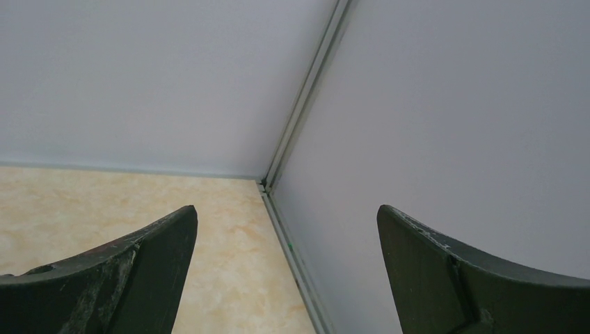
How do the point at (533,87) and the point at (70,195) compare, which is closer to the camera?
The point at (533,87).

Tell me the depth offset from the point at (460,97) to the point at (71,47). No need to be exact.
11 cm.

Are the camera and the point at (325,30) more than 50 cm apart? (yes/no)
Yes.

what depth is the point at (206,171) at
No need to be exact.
71 cm.

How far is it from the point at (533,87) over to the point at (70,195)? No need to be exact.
68 cm.

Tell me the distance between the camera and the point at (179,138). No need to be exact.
63 cm.

